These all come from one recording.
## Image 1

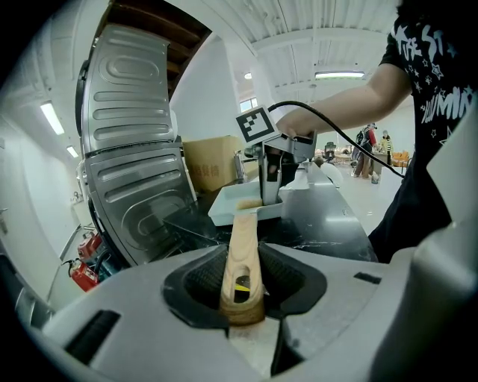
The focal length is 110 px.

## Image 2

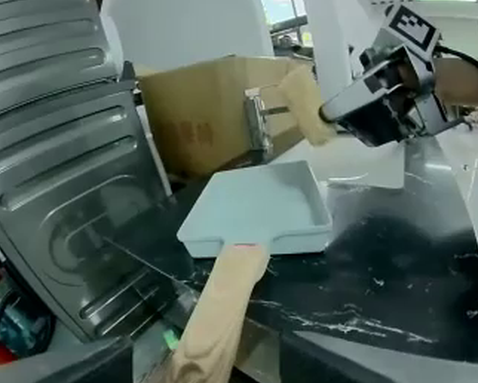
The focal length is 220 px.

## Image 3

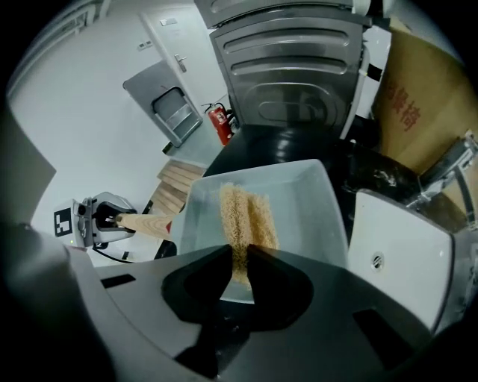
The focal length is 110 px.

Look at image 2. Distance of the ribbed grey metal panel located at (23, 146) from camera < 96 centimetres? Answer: Yes
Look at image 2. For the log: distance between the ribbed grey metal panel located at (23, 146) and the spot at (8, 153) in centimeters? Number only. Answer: 4.0
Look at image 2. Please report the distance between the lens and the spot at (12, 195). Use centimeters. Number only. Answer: 37.5
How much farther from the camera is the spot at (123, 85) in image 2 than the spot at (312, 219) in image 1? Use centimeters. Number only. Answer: 40.1
